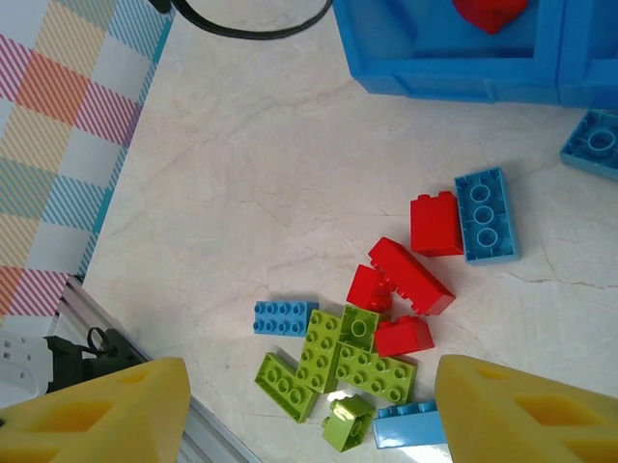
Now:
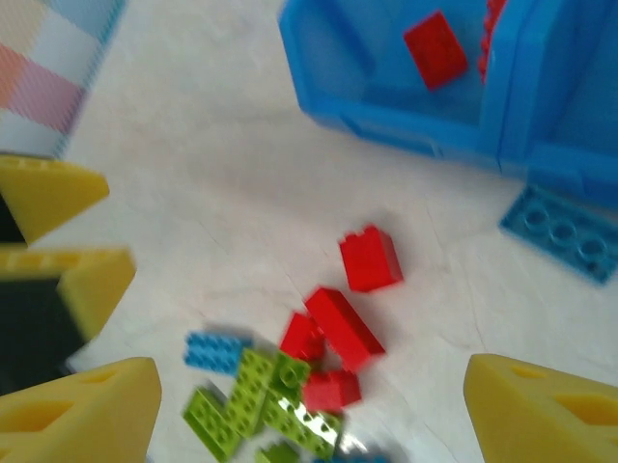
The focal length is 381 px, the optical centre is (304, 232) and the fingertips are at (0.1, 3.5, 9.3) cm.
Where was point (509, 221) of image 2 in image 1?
[572, 149]
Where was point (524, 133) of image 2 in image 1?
[583, 53]
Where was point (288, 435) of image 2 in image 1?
[361, 387]
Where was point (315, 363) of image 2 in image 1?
[384, 314]
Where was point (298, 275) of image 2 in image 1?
[359, 237]
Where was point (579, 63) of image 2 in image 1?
out of view
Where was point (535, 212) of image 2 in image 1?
[599, 136]
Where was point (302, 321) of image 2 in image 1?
[368, 272]
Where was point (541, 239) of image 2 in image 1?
[608, 160]
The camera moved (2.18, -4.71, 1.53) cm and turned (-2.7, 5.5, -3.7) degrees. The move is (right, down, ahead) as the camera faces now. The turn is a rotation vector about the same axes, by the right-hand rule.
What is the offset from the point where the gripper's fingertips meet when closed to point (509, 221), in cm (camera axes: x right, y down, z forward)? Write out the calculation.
Same point in image 1: (572, 149)
Lens distortion: small
Corrected for the turn = (572, 149) rotated by (2.7, -5.5, 3.7) degrees = (528, 151)
Disparity in y = 151 − 221 = -70 px
Pixels from centre = 151 − 232 = -81 px
Depth = (focal length × move down − pixels from centre × move ahead) / disparity = (381 × (-4.71) − (-81) × 1.53) / (-70) = (-1794.51 − (-123.93)) / (-70) = -1670.58 / (-70) = 23.9 cm
Right of the camera = (x − centre x) × depth / focal length = (509 − 304) × 23.9 / 381 = 12.9 cm
Down from the camera = (y − centre y) × depth / focal length = (221 − 232) × 23.9 / 381 = -0.7 cm
Offset = (right, down, depth) − fingertips = (12.9, -0.7, 23.9) − (0.1, 3.5, 9.3) = (12.8, -4.2, 14.6) cm
Between the fingers? no
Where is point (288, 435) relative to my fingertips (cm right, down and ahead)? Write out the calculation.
Same point in image 1: (361, 387)
Lens distortion: small
Corrected for the turn = (361, 387) rotated by (2.7, -5.5, 3.7) degrees = (314, 367)
Disparity in y = 367 − 435 = -68 px
Pixels from centre = 367 − 232 = 135 px
Depth = (focal length × move down − pixels from centre × move ahead) / disparity = (381 × (-4.71) − 135 × 1.53) / (-68) = (-1794.51 − 206.55) / (-68) = -2001.06 / (-68) = 29.4 cm
Right of the camera ≈ -1.3 cm
Down from the camera ≈ 15.8 cm
Offset = (right, down, depth) − fingertips = (-1.3, 15.8, 29.4) − (0.1, 3.5, 9.3) = (-1.4, 12.3, 20.1) cm
Between the fingers? no
